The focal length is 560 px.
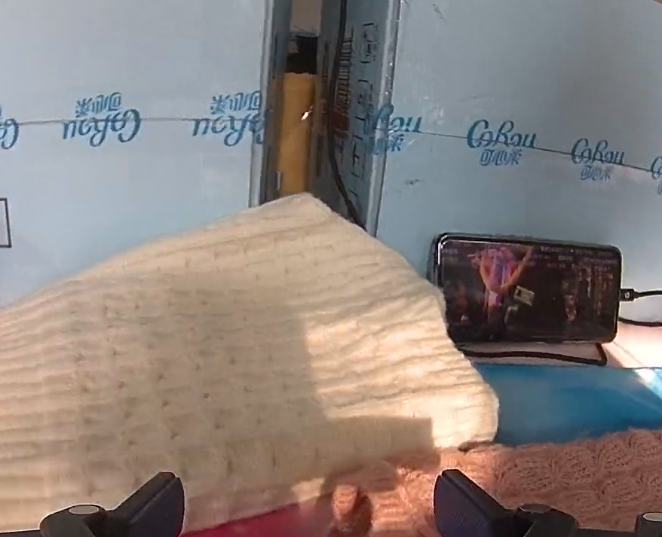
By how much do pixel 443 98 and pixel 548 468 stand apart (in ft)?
0.727

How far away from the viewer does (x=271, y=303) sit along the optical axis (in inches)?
11.59

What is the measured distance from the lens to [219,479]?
19.3 centimetres

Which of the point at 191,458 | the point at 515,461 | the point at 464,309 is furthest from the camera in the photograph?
the point at 464,309

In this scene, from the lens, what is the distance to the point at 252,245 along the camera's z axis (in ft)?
1.050

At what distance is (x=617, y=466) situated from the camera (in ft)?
0.775

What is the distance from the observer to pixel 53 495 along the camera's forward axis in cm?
17.0

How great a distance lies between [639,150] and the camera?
15.03 inches

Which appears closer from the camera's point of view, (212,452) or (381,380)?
(212,452)

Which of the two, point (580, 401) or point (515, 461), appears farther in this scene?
point (580, 401)

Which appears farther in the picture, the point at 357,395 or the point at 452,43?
the point at 452,43

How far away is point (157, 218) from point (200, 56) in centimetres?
10.3

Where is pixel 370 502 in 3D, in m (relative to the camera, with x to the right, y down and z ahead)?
(0.017, 0.095, 0.216)

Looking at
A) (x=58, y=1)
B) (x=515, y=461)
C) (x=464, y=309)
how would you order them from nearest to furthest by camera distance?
(x=515, y=461), (x=58, y=1), (x=464, y=309)

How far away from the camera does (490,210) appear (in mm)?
367

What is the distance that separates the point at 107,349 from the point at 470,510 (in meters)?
0.190

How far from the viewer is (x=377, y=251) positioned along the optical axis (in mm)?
330

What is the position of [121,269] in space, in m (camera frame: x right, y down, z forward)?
(-0.121, -0.002, 0.311)

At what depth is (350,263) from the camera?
31.9 cm

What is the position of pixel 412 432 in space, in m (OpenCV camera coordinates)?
(0.035, 0.069, 0.231)

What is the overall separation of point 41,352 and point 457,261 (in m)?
0.254

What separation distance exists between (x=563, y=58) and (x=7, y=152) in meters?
0.372

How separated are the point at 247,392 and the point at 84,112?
205mm
